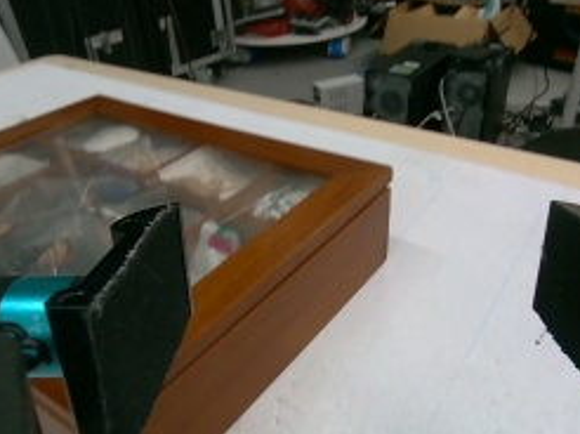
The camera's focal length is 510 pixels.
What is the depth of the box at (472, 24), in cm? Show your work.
True size ≈ 67.6 cm
Opposite edges: (387, 26), (528, 23)
Size in the image = √((528 - 387)² + (26 - 23)²) = 141 px
Distance = focal length × true size / size in the image = 510 × 67.6 / 141 = 244.5 cm
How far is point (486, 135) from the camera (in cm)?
185.2
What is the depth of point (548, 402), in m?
0.230
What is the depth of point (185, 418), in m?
0.196
